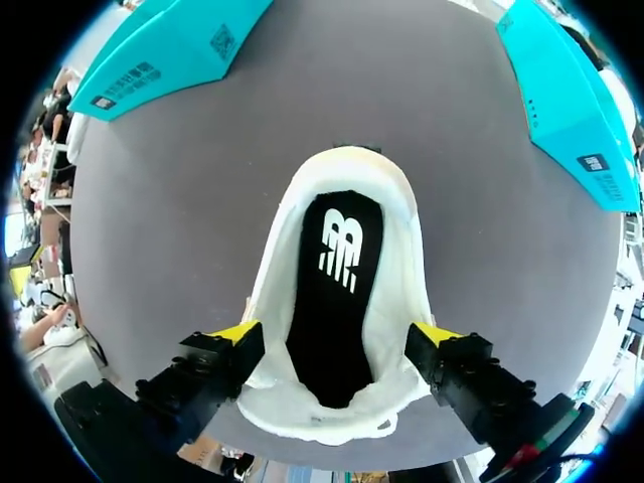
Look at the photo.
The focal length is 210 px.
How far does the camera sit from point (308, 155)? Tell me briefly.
The distance from the camera to point (308, 155) is 18.4 cm.
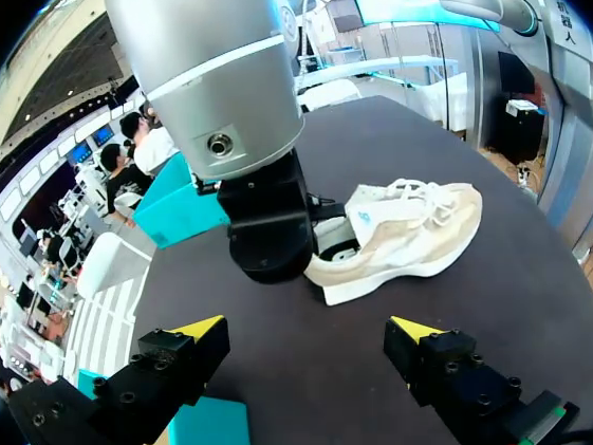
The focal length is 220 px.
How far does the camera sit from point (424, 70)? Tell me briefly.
The distance from the camera to point (424, 70) is 211.3 cm.
